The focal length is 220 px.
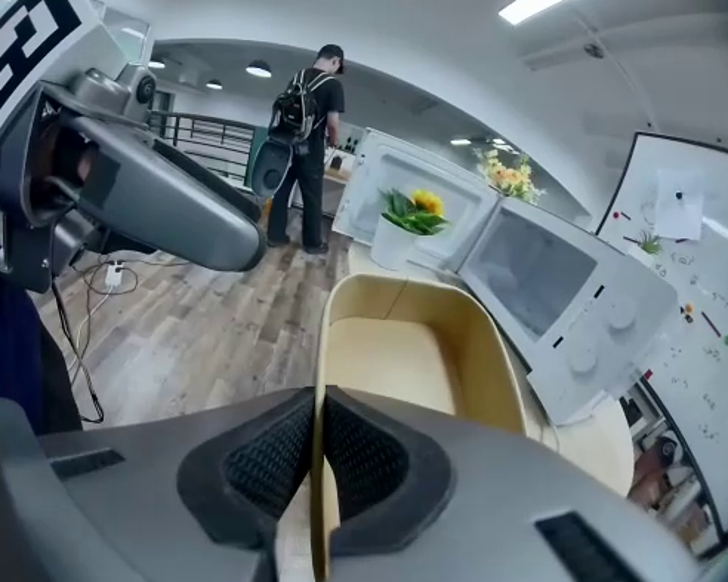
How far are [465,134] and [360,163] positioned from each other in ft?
15.199

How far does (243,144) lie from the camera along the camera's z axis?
8.888ft

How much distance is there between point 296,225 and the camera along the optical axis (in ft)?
7.936

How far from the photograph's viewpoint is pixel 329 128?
1382 millimetres

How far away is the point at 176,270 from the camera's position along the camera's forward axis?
1.123m

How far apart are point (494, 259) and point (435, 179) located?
0.236 metres

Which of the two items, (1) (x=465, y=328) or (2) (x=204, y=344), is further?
(2) (x=204, y=344)

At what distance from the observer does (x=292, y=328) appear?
1225 millimetres

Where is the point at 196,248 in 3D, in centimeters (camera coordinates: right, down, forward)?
(-6.3, -1.6, 6.8)

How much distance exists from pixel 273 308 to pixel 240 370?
471 mm

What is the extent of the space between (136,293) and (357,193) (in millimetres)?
1301

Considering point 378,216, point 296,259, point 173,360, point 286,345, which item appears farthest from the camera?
point 296,259

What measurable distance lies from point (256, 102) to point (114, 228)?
4.575m

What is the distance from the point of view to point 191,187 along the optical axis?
2.38 inches

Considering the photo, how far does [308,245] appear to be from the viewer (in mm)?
2004

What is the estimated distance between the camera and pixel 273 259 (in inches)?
66.51

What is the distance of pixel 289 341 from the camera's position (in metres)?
1.147

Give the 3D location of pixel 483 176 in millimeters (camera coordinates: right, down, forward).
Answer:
(321, -289, 528)

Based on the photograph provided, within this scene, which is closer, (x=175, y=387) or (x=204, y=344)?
(x=175, y=387)

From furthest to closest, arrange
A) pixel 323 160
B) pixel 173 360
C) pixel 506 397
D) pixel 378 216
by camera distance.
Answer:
pixel 323 160 → pixel 173 360 → pixel 378 216 → pixel 506 397

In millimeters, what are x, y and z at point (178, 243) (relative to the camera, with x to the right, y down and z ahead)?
(-69, -17, 65)

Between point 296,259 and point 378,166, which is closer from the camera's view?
point 378,166

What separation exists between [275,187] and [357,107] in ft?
8.780
